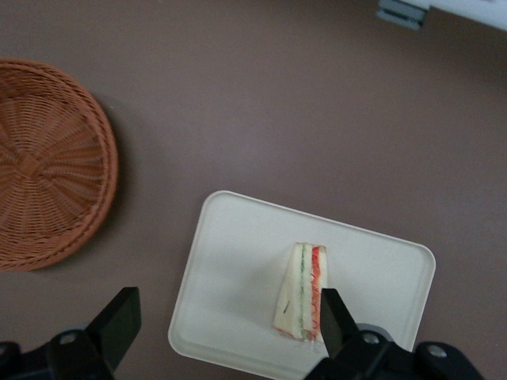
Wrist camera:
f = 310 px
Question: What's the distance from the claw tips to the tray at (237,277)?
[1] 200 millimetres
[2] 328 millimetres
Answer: 2

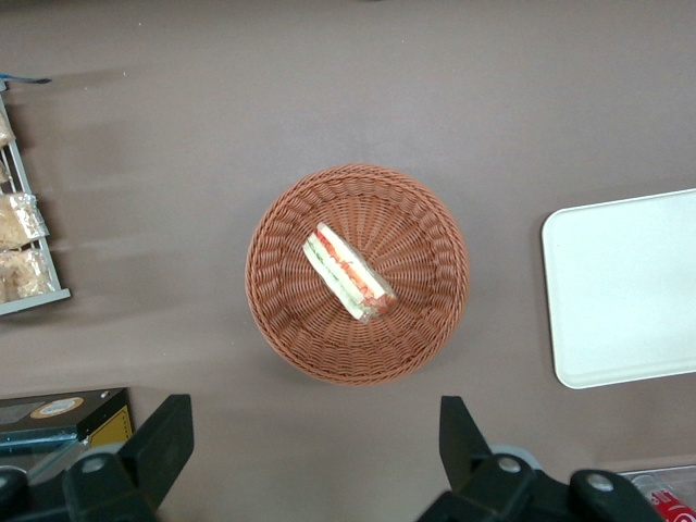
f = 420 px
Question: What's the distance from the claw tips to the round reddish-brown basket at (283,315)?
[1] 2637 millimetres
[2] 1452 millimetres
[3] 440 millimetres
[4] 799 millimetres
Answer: 3

